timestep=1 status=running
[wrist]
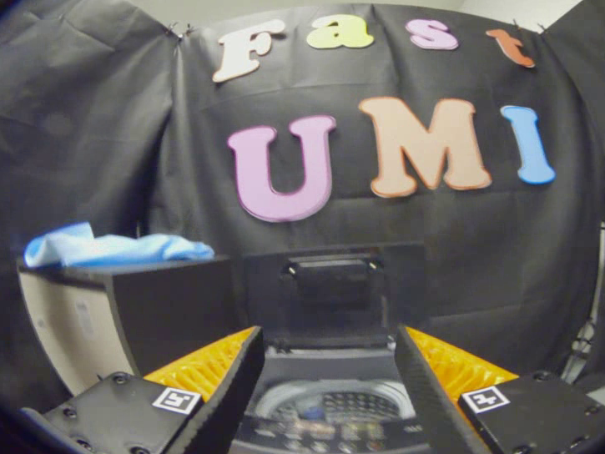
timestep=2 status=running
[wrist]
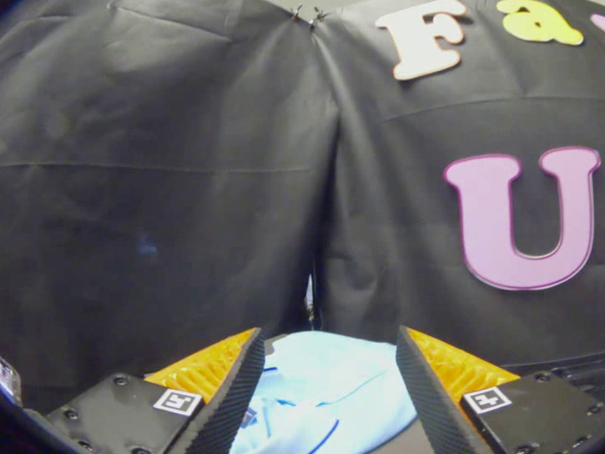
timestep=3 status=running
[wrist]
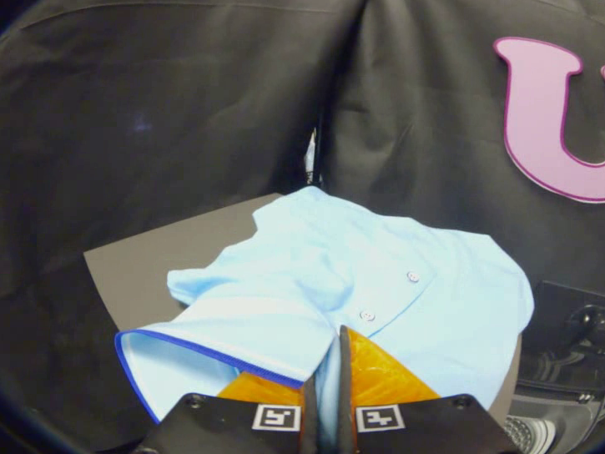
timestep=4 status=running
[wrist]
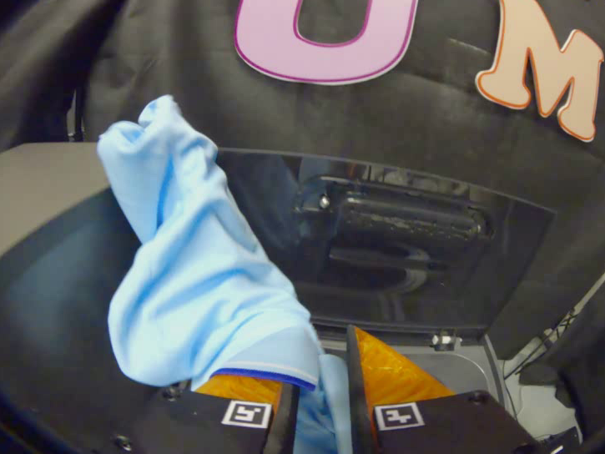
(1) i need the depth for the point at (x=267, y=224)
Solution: 25cm.
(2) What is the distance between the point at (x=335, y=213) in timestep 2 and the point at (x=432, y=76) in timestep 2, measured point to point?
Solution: 44cm.
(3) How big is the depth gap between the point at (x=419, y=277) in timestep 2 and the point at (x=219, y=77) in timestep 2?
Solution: 10cm.
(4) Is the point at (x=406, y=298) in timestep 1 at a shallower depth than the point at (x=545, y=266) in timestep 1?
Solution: Yes.
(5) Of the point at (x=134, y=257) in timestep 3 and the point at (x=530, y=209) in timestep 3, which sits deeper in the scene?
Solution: The point at (x=530, y=209) in timestep 3.
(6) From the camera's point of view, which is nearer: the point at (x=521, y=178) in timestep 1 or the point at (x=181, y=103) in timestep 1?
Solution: The point at (x=521, y=178) in timestep 1.
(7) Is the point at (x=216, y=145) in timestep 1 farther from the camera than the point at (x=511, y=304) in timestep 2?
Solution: Yes.
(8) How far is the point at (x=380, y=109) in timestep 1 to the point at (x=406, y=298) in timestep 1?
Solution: 54cm.
